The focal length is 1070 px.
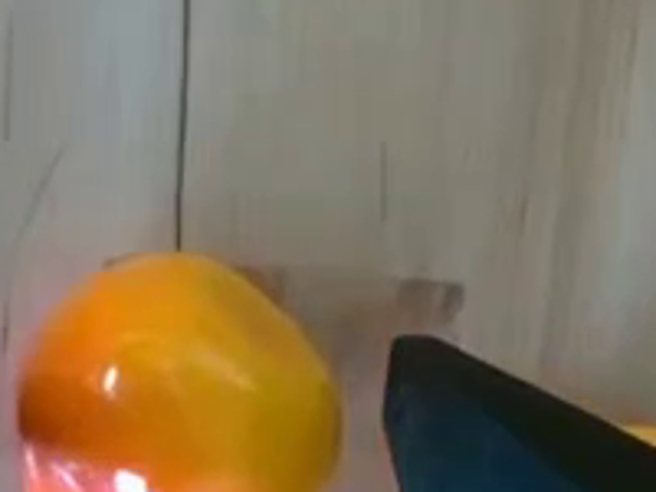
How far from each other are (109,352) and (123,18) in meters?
0.04

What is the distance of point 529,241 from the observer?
0.13 meters

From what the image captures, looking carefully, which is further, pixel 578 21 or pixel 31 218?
pixel 578 21

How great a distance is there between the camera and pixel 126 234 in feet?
0.38

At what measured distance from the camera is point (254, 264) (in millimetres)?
121

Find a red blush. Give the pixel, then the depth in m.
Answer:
(175, 424), 0.094 m

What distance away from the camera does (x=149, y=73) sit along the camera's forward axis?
0.11 metres

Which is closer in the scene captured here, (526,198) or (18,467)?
(18,467)

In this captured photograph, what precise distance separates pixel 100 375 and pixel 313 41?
47mm

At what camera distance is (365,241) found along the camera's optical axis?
12.5 centimetres

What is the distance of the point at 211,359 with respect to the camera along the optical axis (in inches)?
3.79

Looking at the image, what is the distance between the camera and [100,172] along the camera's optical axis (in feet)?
0.37

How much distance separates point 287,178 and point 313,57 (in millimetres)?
14

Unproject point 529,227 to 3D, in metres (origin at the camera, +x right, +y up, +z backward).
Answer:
(0.022, 0.002, -0.133)

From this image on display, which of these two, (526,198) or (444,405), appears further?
(526,198)

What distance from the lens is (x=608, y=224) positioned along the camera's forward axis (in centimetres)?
13.7

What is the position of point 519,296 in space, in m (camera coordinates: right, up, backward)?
(0.021, -0.006, -0.134)
